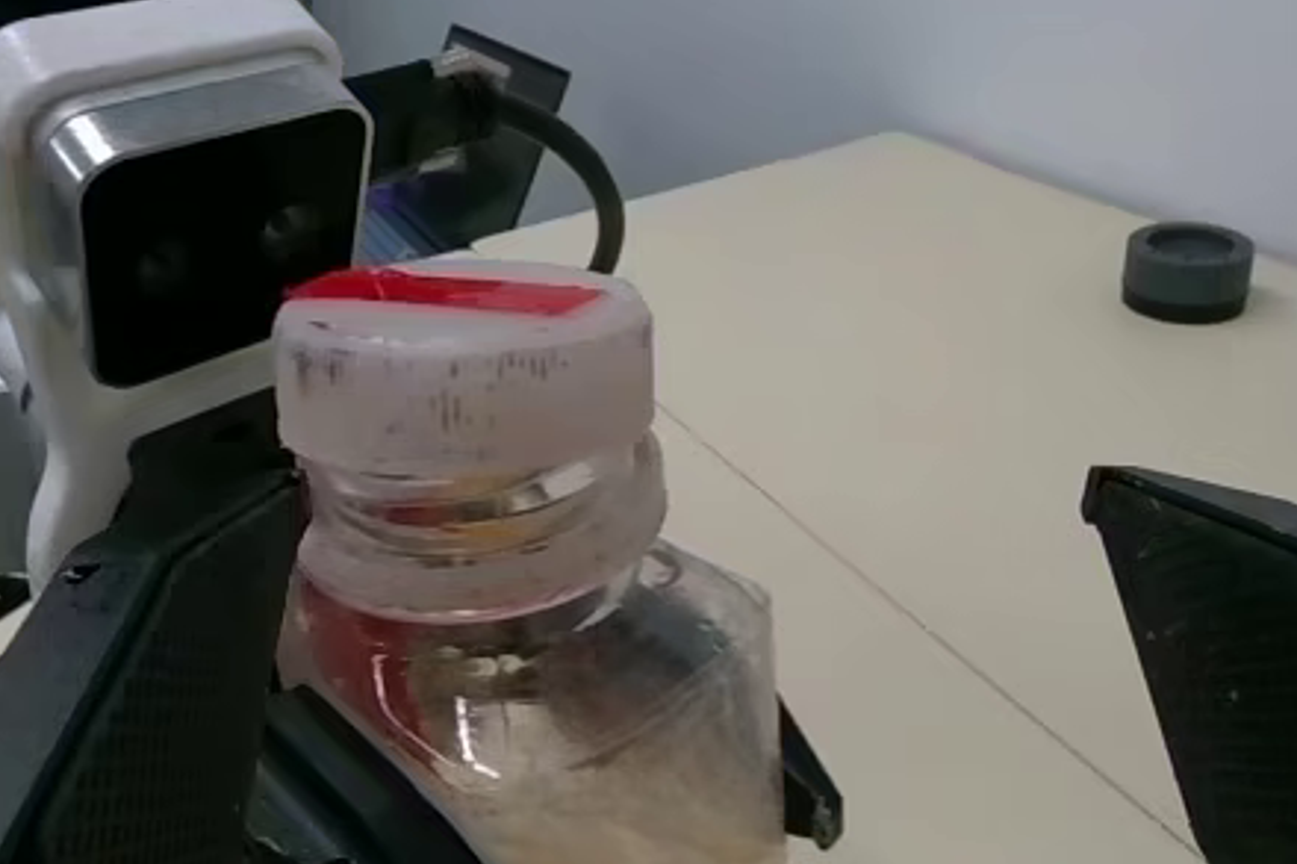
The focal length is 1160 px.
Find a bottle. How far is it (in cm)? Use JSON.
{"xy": [493, 608], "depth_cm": 11.4}
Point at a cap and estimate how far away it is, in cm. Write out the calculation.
Location: (449, 367)
Edges: (277, 377), (648, 356)
Apparent size = √((648 − 277)² + (377 − 356)²) = 372 px
True size ≈ 3.5 cm
Depth = focal length × true size ÷ apparent size = 1160 × 3.5 ÷ 372 = 10.9 cm
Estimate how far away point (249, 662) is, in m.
0.084
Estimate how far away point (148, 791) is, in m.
0.068
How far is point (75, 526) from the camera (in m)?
0.166
